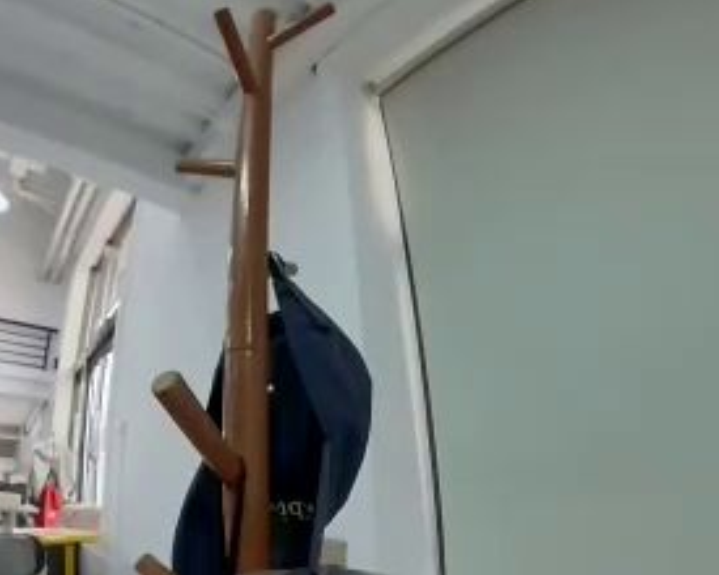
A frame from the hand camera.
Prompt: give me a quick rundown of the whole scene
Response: Low, tilted view of an indoor space with white walls and a pale ceiling. A wooden coat rack stands in front with something dark navy hanging on it, and a big grey-green panel fills the right side. Windows, a railing and some furniture show in the background on the left.

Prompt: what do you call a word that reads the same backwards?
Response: a palindrome

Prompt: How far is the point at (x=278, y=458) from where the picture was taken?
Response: around 27.3 cm

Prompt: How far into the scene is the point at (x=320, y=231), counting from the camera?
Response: around 126.8 cm

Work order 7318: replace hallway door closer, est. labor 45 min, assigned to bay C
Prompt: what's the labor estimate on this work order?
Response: 45 min

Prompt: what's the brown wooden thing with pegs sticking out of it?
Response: a coat rack

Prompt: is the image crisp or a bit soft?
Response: a bit soft and grainy

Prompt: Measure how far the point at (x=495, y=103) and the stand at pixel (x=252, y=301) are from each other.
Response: around 126.6 cm

